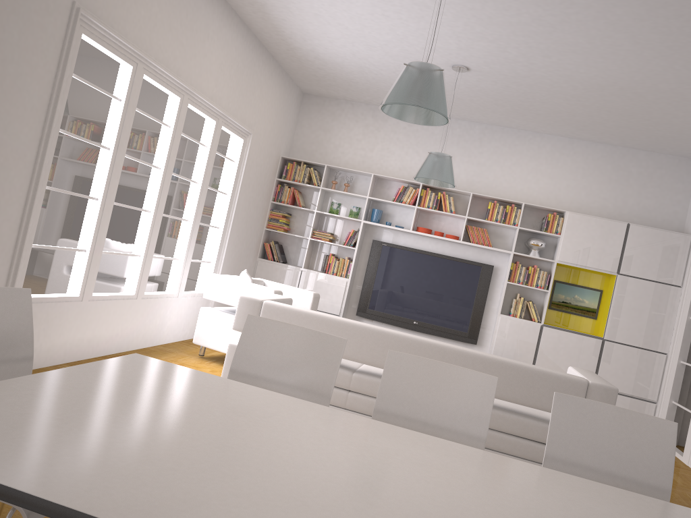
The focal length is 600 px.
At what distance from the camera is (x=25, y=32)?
11.8ft

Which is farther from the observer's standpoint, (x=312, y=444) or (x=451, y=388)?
(x=451, y=388)

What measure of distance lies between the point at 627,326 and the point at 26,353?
23.0 feet

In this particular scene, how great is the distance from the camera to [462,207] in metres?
8.11

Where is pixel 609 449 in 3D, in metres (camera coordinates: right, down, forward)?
(1.05, 0.81, 2.37)

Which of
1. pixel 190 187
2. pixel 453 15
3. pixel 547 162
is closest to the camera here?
pixel 453 15

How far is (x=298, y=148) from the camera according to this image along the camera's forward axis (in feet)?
28.6

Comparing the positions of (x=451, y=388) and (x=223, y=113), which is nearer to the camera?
(x=451, y=388)

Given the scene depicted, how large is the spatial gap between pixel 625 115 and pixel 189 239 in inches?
194

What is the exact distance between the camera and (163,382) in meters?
2.05

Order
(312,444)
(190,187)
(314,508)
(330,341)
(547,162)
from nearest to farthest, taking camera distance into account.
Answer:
(314,508) → (312,444) → (330,341) → (190,187) → (547,162)

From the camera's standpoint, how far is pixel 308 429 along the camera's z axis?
1871 millimetres

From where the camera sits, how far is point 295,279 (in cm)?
819

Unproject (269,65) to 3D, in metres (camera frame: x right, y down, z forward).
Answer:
(-0.93, -2.21, 7.29)

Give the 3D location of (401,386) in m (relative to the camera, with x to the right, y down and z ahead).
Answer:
(0.24, 0.59, 2.55)

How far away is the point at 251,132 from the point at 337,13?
200cm

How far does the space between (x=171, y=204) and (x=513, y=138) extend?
15.5ft

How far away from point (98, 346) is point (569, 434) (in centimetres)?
398

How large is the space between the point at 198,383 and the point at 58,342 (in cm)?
291

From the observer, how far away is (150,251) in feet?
18.1

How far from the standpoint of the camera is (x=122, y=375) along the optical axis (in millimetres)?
2014

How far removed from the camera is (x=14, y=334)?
2.01 meters
